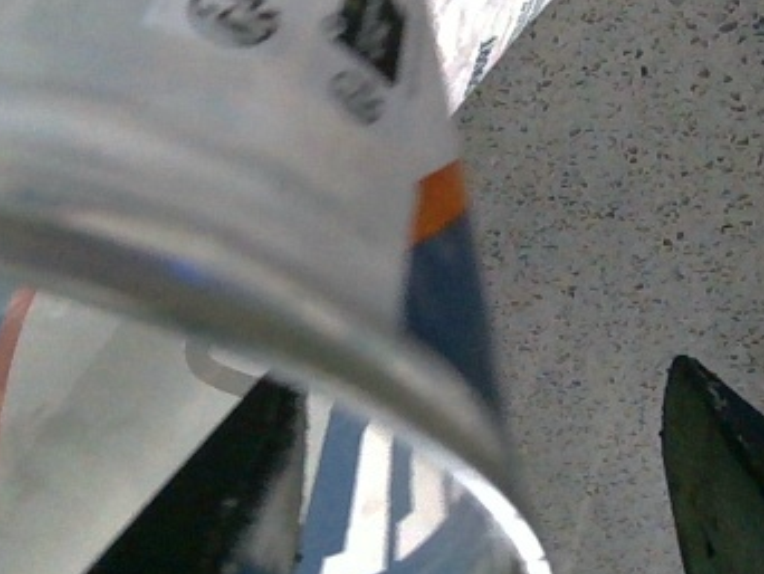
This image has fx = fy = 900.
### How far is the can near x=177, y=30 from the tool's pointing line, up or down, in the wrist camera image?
0.045 m up.

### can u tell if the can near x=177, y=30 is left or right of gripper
Left.

